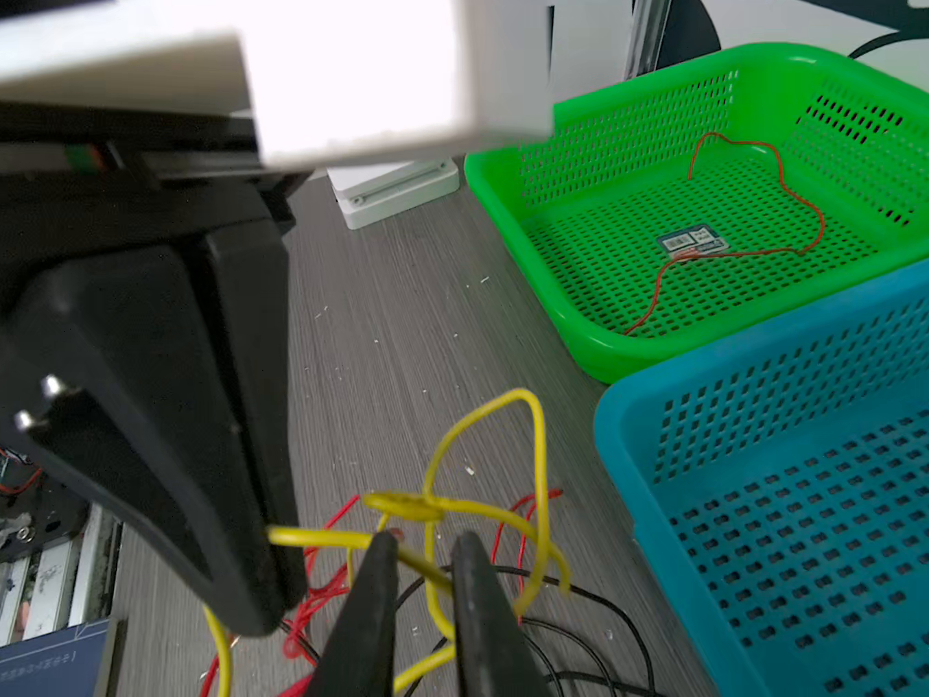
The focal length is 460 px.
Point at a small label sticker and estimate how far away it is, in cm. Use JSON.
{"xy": [693, 241], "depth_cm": 43.0}
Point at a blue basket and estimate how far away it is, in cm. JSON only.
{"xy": [862, 466], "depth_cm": 29.5}
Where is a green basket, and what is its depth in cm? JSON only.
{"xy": [917, 178], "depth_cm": 38.3}
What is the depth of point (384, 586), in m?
0.076
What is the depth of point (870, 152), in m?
0.411
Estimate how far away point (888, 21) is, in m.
0.409
